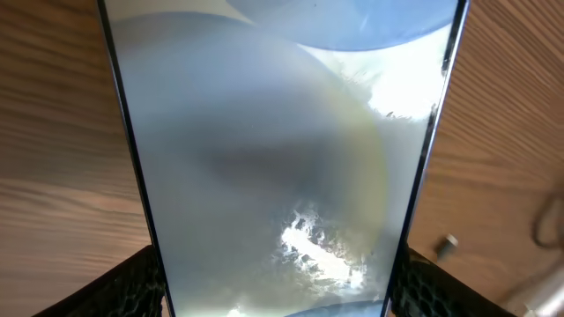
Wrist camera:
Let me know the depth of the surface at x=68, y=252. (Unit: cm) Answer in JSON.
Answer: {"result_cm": 18.7}
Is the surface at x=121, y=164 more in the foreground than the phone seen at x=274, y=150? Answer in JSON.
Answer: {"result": false}
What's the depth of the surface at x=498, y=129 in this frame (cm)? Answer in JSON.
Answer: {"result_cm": 25.8}
